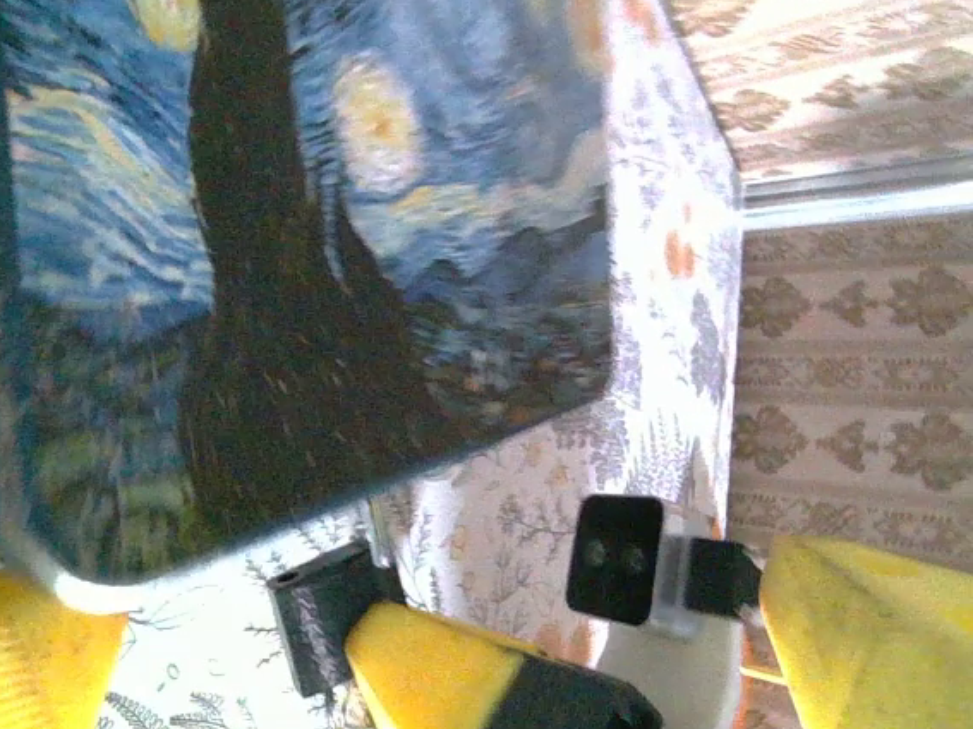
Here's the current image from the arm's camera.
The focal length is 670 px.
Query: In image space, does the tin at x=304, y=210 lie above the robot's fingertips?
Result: Yes.
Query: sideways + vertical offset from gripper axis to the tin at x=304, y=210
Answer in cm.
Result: In the end effector's frame, pointing the fingers straight at the tin at x=304, y=210 calls for a shift of 2.1 cm to the left and 4.3 cm up.
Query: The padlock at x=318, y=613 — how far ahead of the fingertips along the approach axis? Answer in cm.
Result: That'd be 4.2 cm.
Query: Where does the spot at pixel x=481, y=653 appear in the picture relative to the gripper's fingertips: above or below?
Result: In the picture, the spot at pixel x=481, y=653 is below the gripper's fingertips.
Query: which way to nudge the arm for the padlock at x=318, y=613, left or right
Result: Confirmed: left.
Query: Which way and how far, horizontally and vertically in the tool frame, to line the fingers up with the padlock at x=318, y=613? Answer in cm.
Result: The gripper should go 2.8 cm to the left and 5.6 cm down.
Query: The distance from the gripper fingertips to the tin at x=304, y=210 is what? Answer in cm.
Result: My estimate: 5.8 cm.
